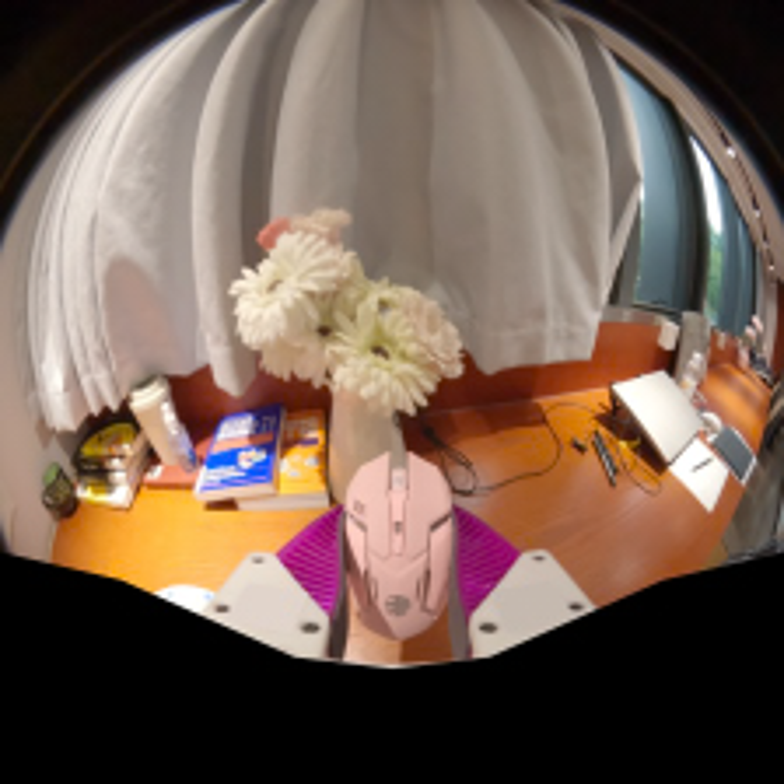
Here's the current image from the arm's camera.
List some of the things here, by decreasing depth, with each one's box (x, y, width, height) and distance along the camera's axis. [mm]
- yellow book: [234, 410, 95, 101], 492 mm
- blue book: [192, 402, 92, 98], 448 mm
- white bottle: [161, 402, 39, 70], 415 mm
- white vase: [329, 392, 77, 112], 379 mm
- white flower: [396, 287, 66, 91], 292 mm
- white flower: [332, 301, 106, 115], 274 mm
- pink flower: [256, 217, 34, 35], 272 mm
- white flower: [259, 294, 81, 94], 267 mm
- white flower: [228, 234, 126, 116], 238 mm

